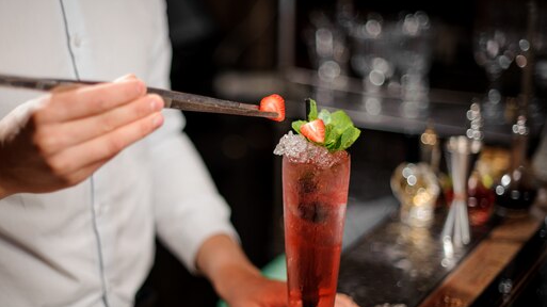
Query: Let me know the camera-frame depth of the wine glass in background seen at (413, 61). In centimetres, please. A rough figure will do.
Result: About 237 cm
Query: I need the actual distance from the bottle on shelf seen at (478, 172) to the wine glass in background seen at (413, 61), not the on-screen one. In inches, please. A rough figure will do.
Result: About 34 in
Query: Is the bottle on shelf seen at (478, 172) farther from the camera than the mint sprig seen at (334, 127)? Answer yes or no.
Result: Yes
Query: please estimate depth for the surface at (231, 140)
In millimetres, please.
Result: About 2956 mm
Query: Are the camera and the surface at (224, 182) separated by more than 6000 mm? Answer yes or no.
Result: No
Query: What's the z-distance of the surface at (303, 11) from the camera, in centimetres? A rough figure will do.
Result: About 307 cm
